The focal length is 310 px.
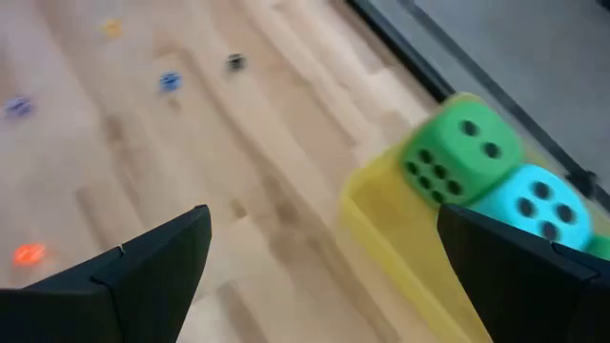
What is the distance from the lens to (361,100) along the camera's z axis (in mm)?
380

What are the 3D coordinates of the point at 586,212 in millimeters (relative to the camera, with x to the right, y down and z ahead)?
(241, 36, 262)

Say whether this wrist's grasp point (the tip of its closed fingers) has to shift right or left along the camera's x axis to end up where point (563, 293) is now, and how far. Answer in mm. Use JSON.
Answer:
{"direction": "right", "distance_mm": 42}

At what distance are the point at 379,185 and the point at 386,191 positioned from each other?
0.033ft

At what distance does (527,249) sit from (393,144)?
298 millimetres

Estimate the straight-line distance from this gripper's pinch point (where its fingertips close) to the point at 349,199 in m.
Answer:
0.22

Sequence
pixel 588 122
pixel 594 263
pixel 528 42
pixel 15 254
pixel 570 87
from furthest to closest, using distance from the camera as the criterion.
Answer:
pixel 528 42, pixel 570 87, pixel 588 122, pixel 15 254, pixel 594 263

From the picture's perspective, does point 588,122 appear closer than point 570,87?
Yes

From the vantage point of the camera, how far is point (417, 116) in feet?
1.25

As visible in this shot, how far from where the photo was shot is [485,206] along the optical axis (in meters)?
0.27

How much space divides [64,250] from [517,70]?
1.68 metres

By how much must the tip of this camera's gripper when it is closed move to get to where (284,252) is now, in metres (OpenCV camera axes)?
(-0.029, 0.060, 0.193)

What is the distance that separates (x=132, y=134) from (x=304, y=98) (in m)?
0.19

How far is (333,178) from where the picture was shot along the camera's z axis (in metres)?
0.34

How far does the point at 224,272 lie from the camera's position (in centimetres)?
28.9

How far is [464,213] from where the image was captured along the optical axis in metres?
0.10

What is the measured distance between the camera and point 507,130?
0.29 meters

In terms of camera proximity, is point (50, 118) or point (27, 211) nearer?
point (27, 211)

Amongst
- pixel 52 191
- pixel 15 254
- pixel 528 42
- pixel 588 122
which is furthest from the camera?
pixel 528 42

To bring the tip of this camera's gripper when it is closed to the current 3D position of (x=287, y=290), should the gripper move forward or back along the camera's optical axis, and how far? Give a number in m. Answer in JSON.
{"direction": "forward", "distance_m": 0.180}

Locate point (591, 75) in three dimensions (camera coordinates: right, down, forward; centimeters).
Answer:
(133.5, -44.1, 143.0)

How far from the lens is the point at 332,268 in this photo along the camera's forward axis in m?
0.30

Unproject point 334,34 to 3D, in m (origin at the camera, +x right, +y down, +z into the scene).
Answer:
(0.041, -0.182, 0.415)

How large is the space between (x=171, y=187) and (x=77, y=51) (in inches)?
8.22

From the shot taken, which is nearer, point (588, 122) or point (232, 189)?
point (232, 189)

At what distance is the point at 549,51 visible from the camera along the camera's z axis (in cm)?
146.0

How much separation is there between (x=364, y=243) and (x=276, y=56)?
24.9 centimetres
